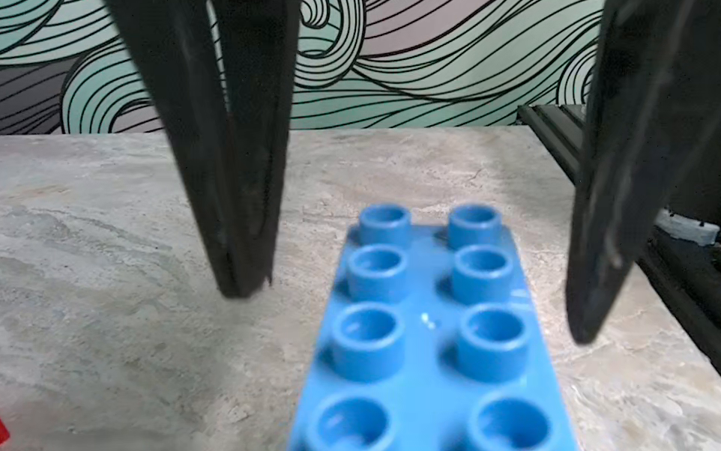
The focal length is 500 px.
<question>What depth does the camera see the spot at pixel (x=636, y=344) at? [meters]</question>
<answer>0.20</answer>
<question>The spot at pixel (x=510, y=88) or the spot at pixel (x=700, y=106): which one is farther away from the camera?</question>
<answer>spot at pixel (x=510, y=88)</answer>
<question>i need the depth for the spot at pixel (x=449, y=318)
[meters]</question>
<answer>0.07</answer>
<question>Check which of the spot at pixel (x=81, y=111) and the spot at pixel (x=198, y=390) is farther from the camera.</question>
<answer>spot at pixel (x=81, y=111)</answer>
<question>is the spot at pixel (x=32, y=445) closer than 0.1 m to the camera</question>
<answer>no</answer>
